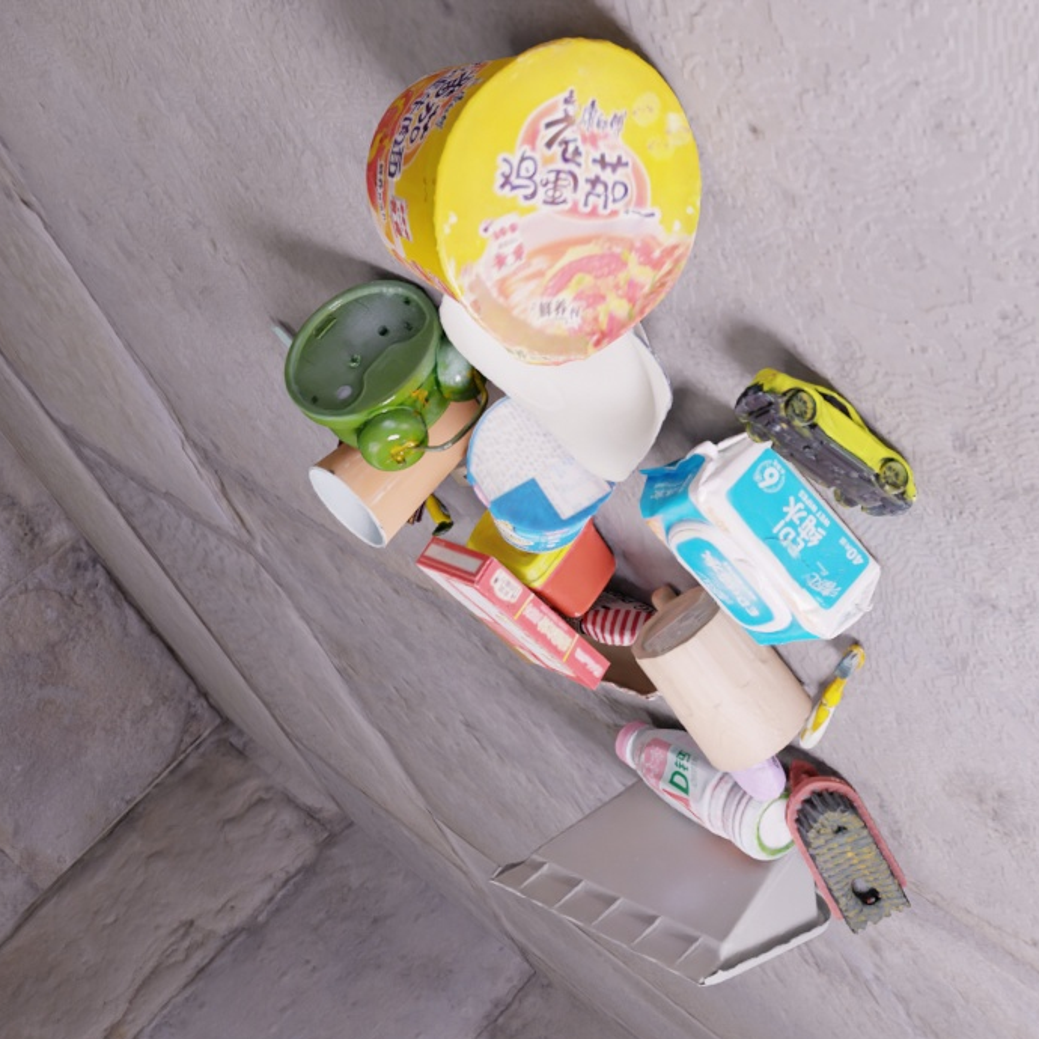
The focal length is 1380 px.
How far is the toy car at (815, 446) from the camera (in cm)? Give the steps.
Edge pixels: (750, 382), (913, 503)
Real span across the line of sight ≈ 10.3 cm
Span in pixels = √((913 − 750)² + (503 − 382)²) = 203 px
Depth = focal length × real span ÷ span in pixels = 1380 × 10.3 ÷ 203 = 70.0 cm
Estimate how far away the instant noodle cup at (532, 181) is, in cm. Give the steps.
Edge pixels: (368, 196), (701, 196)
Real span across the line of sight ≈ 15.7 cm
Span in pixels = 701 − 368 = 333 px
Depth = focal length × real span ÷ span in pixels = 1380 × 15.7 ÷ 333 = 65.1 cm
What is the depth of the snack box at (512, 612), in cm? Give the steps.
Edge pixels: (431, 540), (597, 687)
Real span across the line of sight ≈ 16.2 cm
Span in pixels = √((597 − 431)² + (687 − 540)²) = 222 px
Depth = focal length × real span ÷ span in pixels = 1380 × 16.2 ÷ 222 = 100.7 cm
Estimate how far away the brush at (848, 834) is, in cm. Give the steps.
Edge pixels: (796, 759), (881, 921)
Real span across the line of sight ≈ 14.0 cm
Span in pixels = √((881 − 796)² + (921 − 759)²) = 183 px
Depth = focal length × real span ÷ span in pixels = 1380 × 14.0 ÷ 183 = 105.6 cm
